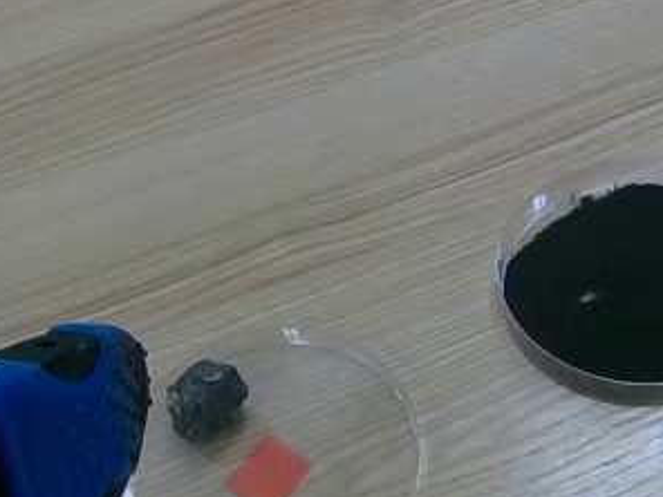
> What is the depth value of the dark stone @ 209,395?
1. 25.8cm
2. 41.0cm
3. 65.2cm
1
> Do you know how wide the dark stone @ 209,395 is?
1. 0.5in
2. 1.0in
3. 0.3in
2
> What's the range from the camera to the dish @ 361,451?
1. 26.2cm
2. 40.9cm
1
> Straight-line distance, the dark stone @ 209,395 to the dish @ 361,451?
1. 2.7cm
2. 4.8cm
2
